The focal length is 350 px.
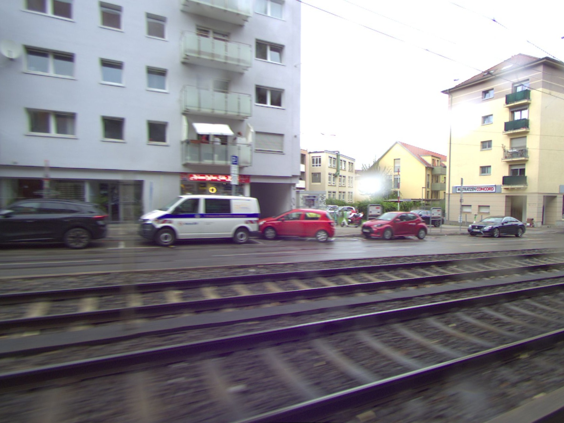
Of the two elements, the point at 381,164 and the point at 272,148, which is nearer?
the point at 272,148

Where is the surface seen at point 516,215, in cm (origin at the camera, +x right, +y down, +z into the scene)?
(2681, 49, 3805)

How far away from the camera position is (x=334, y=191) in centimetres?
6794

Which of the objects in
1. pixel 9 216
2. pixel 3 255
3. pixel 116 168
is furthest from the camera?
pixel 116 168

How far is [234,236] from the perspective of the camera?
1468 centimetres

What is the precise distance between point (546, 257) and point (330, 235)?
8.54 meters

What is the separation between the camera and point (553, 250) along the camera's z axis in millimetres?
12883

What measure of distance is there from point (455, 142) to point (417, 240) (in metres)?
30.1

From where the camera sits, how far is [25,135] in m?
16.9

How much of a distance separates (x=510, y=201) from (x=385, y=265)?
36627mm

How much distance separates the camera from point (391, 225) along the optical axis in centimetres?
1842

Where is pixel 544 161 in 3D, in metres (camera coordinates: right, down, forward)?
(26.90, -4.93, 33.84)

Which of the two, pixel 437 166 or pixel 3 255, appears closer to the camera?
pixel 3 255

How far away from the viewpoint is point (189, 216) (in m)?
13.8

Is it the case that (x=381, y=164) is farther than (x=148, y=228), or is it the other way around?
(x=381, y=164)

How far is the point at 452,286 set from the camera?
6.81 m

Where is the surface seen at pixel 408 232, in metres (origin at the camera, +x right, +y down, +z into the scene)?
(7.13, 1.11, 19.12)

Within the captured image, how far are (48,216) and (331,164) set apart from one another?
57.6 m

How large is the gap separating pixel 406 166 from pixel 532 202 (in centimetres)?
2672

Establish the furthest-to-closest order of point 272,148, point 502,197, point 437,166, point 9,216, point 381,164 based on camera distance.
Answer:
point 381,164 → point 437,166 → point 502,197 → point 272,148 → point 9,216

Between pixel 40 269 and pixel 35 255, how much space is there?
2749 millimetres

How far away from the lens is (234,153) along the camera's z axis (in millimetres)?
17036

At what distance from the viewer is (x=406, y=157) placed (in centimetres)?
5898
